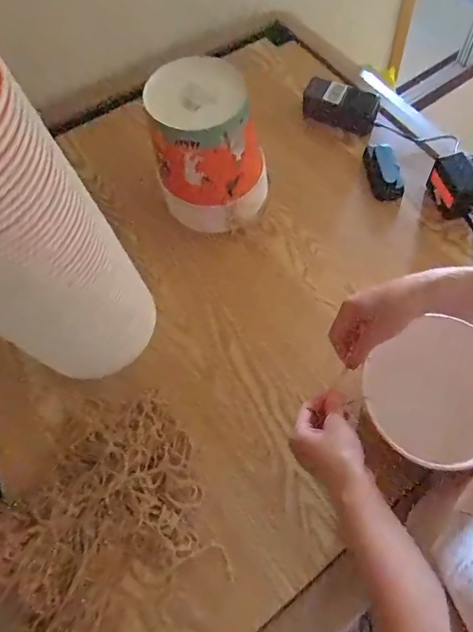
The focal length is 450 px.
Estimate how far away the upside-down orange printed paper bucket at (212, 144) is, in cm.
64.1
